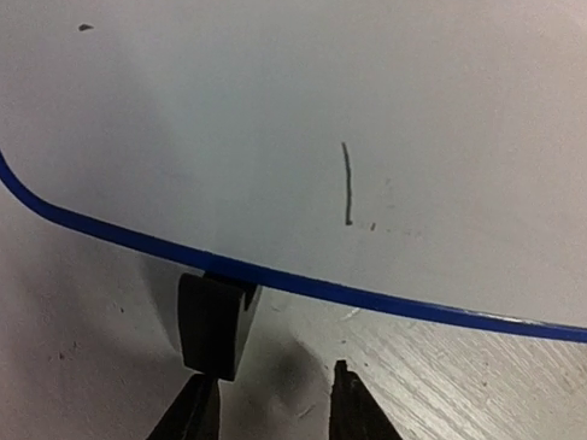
end effector lateral offset to the whiteboard at [394, 105] (mm): 38 right
forward distance from the gripper tips along the gripper's axis to the whiteboard at [394, 105] (mm): 68
Own-frame vertical TCP shift toward the whiteboard at [394, 105]: up
